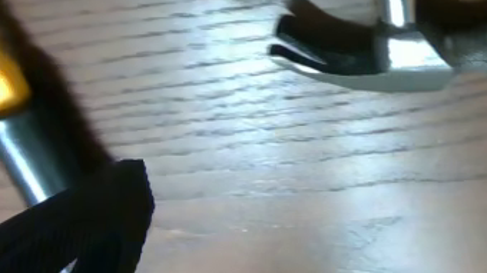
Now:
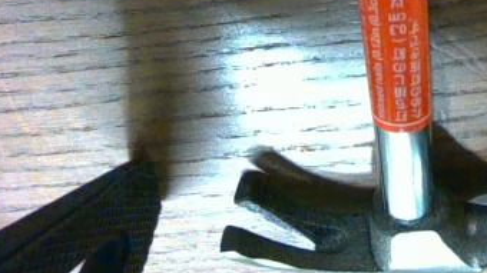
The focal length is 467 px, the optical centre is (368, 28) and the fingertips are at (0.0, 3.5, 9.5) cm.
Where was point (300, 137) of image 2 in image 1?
out of view
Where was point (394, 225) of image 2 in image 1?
[391, 29]
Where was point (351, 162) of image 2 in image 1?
[359, 3]
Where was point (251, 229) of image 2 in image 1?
[289, 48]
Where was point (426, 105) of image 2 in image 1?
out of view
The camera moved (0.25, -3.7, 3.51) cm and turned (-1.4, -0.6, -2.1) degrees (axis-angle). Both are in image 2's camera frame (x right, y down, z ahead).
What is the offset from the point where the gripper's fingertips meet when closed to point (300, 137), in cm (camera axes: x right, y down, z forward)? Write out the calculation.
Same point in image 1: out of view, so can't triangulate
Depth ≈ 9.1 cm
Right of the camera = (x - centre x) · depth / focal length = (300 - 368) · 9.1 / 467 = -1.3 cm
Down from the camera = (y - centre y) · depth / focal length = (137 - 28) · 9.1 / 467 = 2.1 cm
From the fingertips = (right, down, depth) - fingertips = (-1.3, 2.1, 9.1) - (0.0, 3.5, 9.5) = (-1.3, -1.4, -0.4) cm
Would closing now pinch that exact spot? maybe
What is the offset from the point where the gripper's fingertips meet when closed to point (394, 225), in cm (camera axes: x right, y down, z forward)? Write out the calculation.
Same point in image 1: (391, 29)
Lens distortion: small
Without the rotation = (391, 29) rotated by (1.4, 0.6, 2.1) degrees = (396, 19)
Parallax in y = 19 - 225 = -206 px
Pixels from centre = 19 - 28 = -9 px
Depth = (focal length · move down - pixels from centre · move ahead) / parallax = (467 · (-3.7) - (-9) · 3.51) / (-206) = (-1727.9 - (-31.59)) / (-206) = -1696.31 / (-206) = 8.2 cm
Right of the camera = (x - centre x) · depth / focal length = (394 - 368) · 8.2 / 467 = 0.5 cm
Down from the camera = (y - centre y) · depth / focal length = (225 - 28) · 8.2 / 467 = 3.5 cm
From the fingertips = (right, down, depth) - fingertips = (0.5, 3.5, 8.2) - (0.0, 3.5, 9.5) = (0.5, 0.0, -1.3) cm
Would closing now pinch that exact spot? yes
